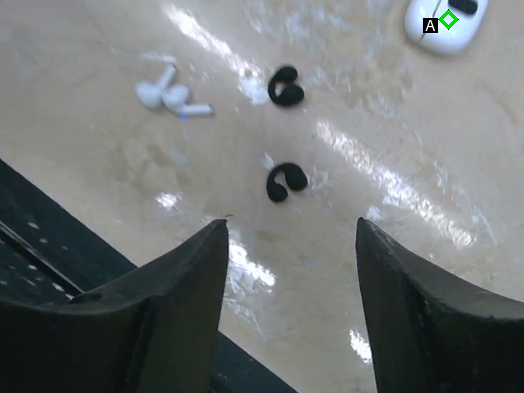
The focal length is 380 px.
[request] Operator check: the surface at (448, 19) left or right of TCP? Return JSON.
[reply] {"estimate": "right"}
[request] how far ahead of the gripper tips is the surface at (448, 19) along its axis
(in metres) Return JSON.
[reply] {"estimate_m": 0.139}
